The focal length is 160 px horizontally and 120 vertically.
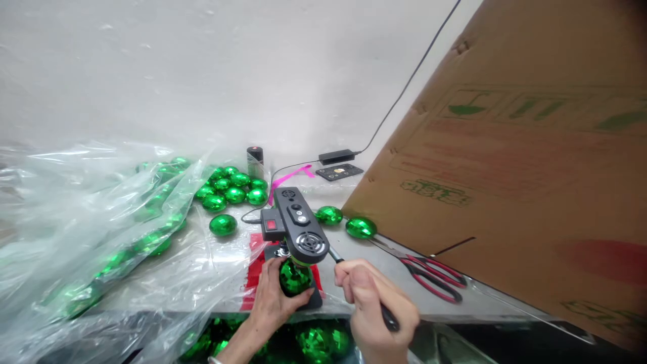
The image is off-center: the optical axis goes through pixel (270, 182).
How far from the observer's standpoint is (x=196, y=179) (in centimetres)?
38.2

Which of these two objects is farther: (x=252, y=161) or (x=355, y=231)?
(x=252, y=161)

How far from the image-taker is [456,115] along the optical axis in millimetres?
246

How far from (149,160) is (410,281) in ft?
2.884

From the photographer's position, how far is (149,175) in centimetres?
44.6

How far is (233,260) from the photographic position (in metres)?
0.387

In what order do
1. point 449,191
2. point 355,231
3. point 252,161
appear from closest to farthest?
point 449,191 < point 355,231 < point 252,161

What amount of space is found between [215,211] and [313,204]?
0.342m

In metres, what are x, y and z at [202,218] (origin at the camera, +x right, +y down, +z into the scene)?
(-0.219, 0.156, 0.512)

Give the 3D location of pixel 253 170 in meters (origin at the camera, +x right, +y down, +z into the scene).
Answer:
(-0.063, -0.059, 0.624)

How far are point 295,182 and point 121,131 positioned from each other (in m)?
0.713

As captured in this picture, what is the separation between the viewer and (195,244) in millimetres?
427

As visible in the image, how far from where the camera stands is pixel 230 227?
0.432 m

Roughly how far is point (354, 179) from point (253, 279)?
0.471 meters

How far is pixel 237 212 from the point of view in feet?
1.742

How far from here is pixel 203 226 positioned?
0.479 meters

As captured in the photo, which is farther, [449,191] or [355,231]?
[355,231]

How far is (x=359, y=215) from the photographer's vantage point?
467mm

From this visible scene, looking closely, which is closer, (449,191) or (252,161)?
(449,191)

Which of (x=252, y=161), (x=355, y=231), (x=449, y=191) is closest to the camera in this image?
(x=449, y=191)

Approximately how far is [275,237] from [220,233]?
24.1 cm

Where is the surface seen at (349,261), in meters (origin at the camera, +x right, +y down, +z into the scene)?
(0.088, 0.116, 0.172)

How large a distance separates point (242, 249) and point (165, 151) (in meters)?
0.580
